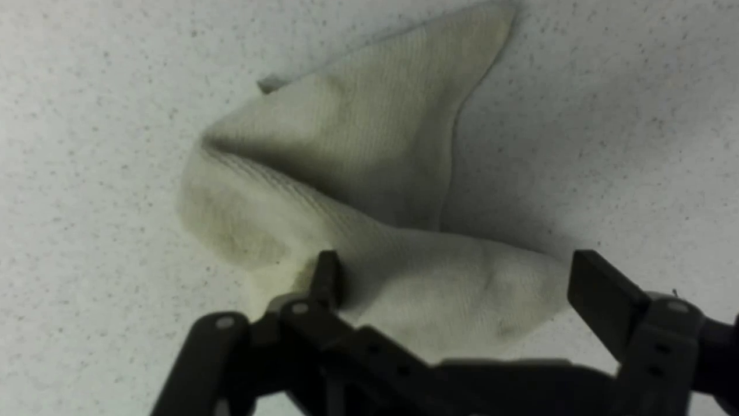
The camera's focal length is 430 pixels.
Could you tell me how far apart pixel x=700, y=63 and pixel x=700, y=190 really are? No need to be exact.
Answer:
8 centimeters
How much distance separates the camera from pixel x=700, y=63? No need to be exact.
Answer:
21 centimeters
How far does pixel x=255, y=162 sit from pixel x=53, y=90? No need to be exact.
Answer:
8 centimeters
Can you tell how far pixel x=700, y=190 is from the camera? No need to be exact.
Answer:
25 centimeters
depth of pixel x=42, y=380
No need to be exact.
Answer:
22 centimeters
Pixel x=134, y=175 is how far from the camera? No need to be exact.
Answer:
18 centimeters
